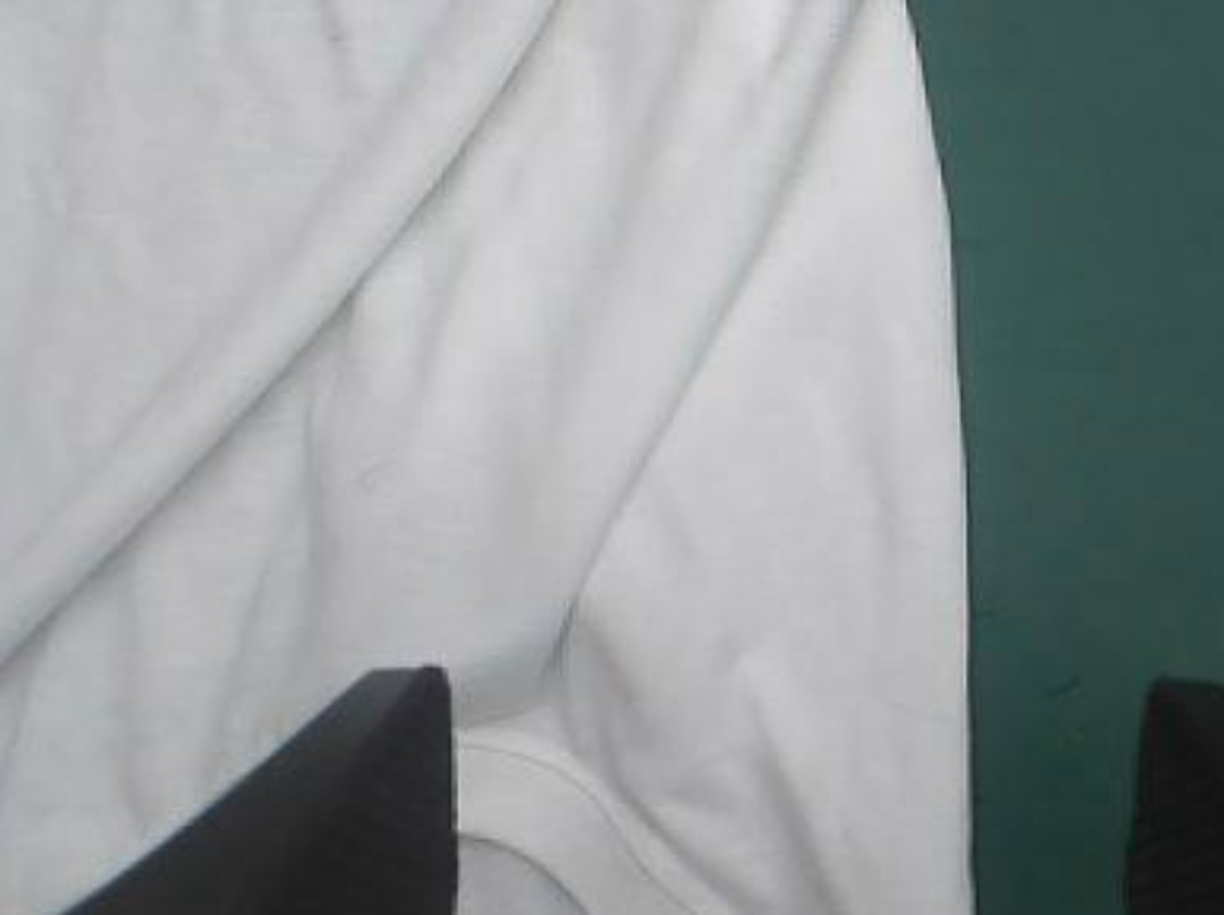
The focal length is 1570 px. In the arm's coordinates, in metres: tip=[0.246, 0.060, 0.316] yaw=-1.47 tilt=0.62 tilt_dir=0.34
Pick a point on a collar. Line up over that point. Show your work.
Collar: at (624, 907)
Where the gripper would land: (943, 771)
Offset right in the picture ~ -0.070 m
Offset up in the picture ~ -0.031 m
Picture right, in the arm's axes = (cos(yaw), sin(yaw)) = (cos(-1.47), sin(-1.47)) = (0.101, -0.995)
Picture up, in the arm's axes = (-sin(yaw), cos(yaw)) = (0.995, 0.101)
Move = offset right * picture right + offset up * picture up = -0.070 * (0.101, -0.995) + (-0.031) * (0.995, 0.101) = (-0.038, 0.067) m
New position = tip + move = (0.246, 0.060) + (-0.038, 0.067) = (0.208, 0.127) m
Length of the move = sqrt((-0.038)**2 + 0.067**2) = 0.077 m
Lined up to begin with (within 0.02 m)? 0.077 >= 0.02, so no
